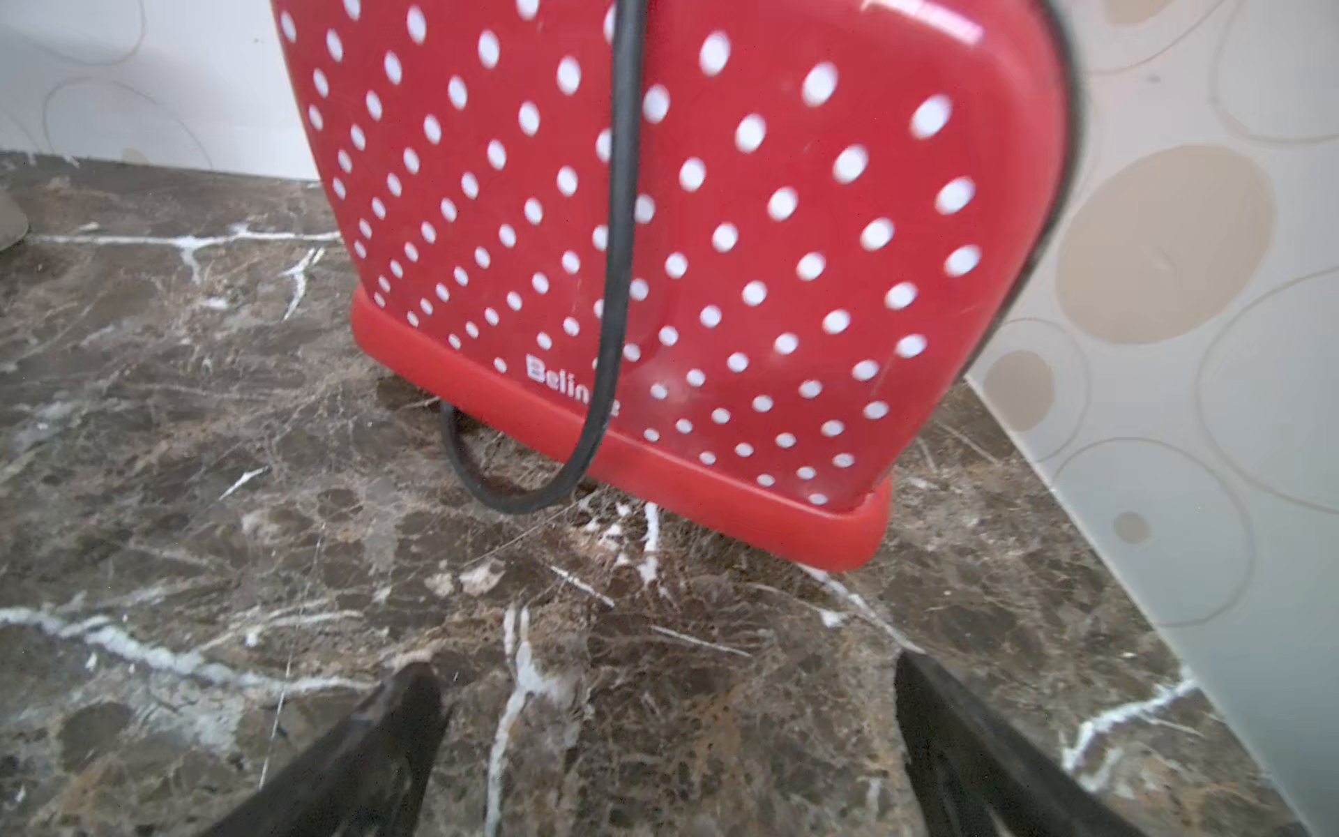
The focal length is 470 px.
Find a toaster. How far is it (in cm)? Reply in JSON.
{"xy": [723, 218], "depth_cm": 12.3}
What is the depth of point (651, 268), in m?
0.14
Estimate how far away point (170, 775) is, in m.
0.14
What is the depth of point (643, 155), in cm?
12.1
